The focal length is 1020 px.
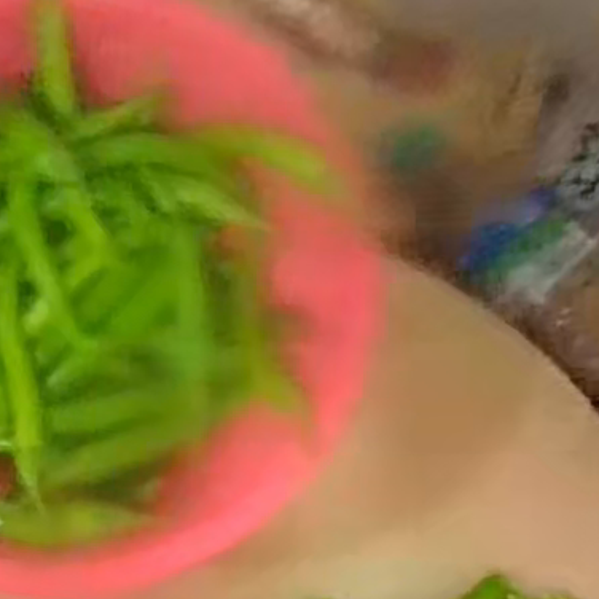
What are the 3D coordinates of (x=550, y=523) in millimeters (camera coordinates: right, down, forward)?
(124, 113, 523)

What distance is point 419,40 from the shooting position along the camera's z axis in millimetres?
624

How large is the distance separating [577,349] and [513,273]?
5.1 centimetres

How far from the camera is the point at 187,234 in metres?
0.490

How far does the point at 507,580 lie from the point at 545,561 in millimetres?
21

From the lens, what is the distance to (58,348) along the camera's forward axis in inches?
18.11

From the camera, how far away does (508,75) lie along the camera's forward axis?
2.068 feet

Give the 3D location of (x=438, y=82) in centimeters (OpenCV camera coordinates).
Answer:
(7.7, -12.2, 63.0)

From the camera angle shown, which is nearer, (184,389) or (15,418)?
(15,418)

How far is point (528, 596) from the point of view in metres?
0.514

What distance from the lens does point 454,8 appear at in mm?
613

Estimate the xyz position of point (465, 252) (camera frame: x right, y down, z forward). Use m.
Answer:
(0.085, -0.022, 0.562)

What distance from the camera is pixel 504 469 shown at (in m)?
0.523

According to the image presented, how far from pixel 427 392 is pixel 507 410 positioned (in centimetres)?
4.1

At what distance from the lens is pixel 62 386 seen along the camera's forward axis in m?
0.460

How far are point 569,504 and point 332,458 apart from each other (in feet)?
0.399

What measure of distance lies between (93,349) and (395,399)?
151mm

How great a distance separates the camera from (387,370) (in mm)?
511
